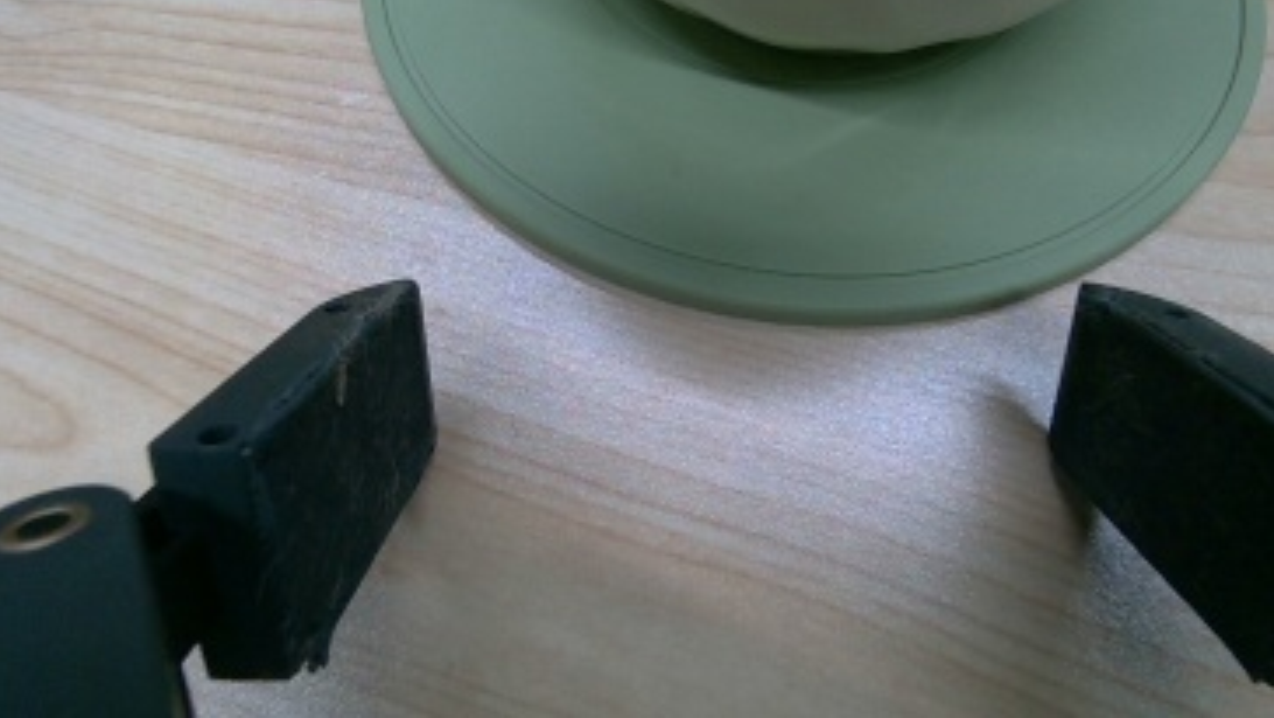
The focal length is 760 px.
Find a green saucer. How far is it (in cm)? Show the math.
Position in the image: (775, 183)
Endpoints: (393, 91), (1239, 117)
Size in pixels = sqrt((1239 - 393)**2 + (117 - 91)**2) = 846 px
True size ~ 13.5 cm
Depth = focal length * true size / size in pixels = 760 * 13.5 / 846 = 12.1 cm
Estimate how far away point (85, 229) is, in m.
0.115
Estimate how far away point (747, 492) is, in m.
0.097
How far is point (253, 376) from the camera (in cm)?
6.6
